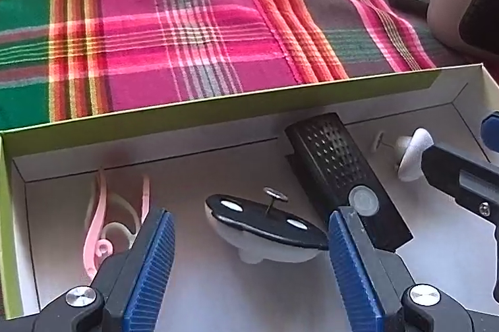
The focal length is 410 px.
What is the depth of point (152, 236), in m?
0.101
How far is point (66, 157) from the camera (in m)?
0.142
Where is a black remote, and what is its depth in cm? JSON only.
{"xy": [336, 176], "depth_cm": 15.3}
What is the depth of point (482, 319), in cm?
6.9
